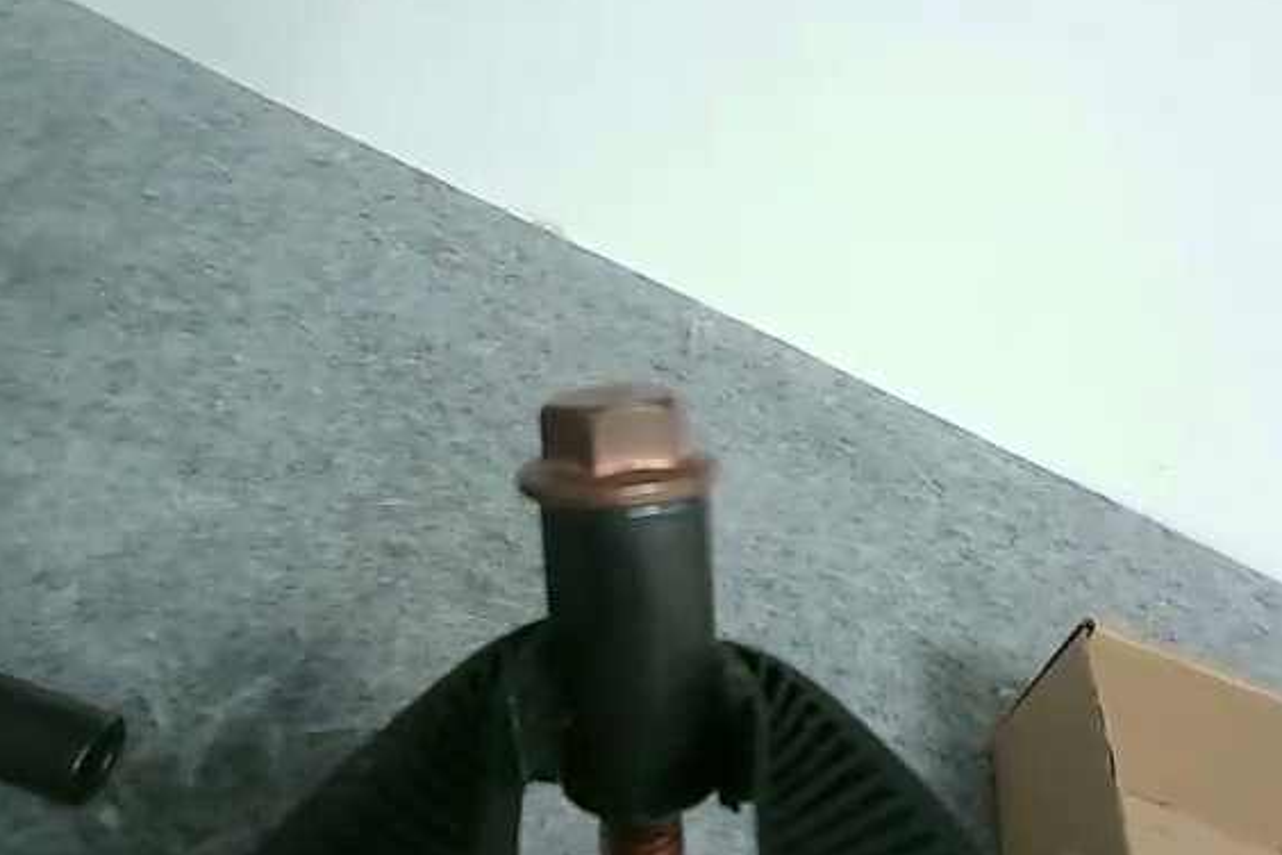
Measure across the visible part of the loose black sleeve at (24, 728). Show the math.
Actual span ~ 1.8 cm
Endpoints: (5, 783), (40, 684)
Span in pixels = sqrt((40 - 5)**2 + (783 - 684)**2) = 105 px
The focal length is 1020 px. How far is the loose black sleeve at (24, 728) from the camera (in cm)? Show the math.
Distance from the camera = focal length * actual span / span in pixels = 1020 * 1.8 / 105 = 17.5 cm
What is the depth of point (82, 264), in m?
0.32
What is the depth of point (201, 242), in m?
0.36
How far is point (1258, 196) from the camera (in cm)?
37.5
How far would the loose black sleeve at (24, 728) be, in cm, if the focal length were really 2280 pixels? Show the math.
Distance from the camera = focal length * actual span / span in pixels = 2280 * 1.8 / 105 = 39.1 cm
